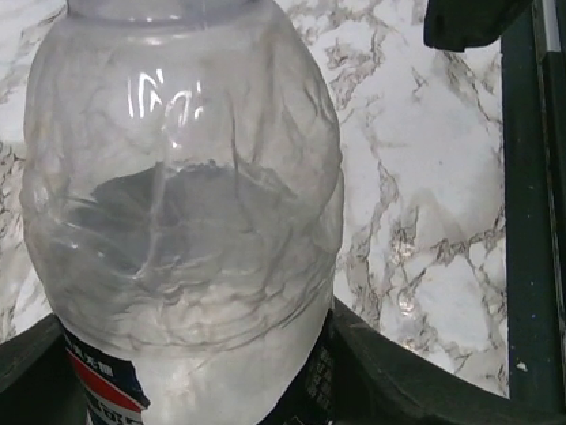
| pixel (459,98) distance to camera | 405 mm |
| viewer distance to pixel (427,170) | 366 mm |
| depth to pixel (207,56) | 68 mm |
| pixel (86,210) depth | 68 mm |
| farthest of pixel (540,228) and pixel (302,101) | pixel (540,228) |
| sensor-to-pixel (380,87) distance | 404 mm |
